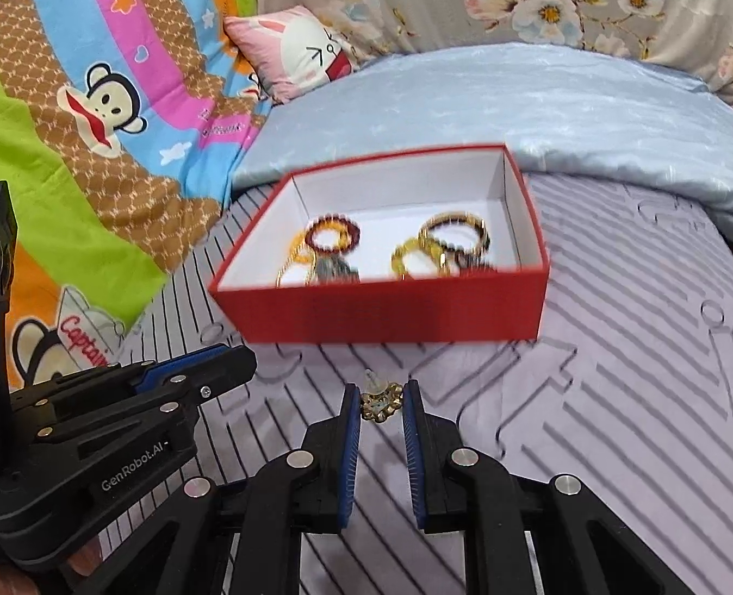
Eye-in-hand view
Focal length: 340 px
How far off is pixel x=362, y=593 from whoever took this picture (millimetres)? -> 126 mm
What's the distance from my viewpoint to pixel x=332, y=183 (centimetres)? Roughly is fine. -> 35 cm
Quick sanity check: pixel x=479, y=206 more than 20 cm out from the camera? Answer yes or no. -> yes
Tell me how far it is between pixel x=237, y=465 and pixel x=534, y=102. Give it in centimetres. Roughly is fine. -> 61 cm
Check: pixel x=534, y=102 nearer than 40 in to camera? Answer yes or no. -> yes
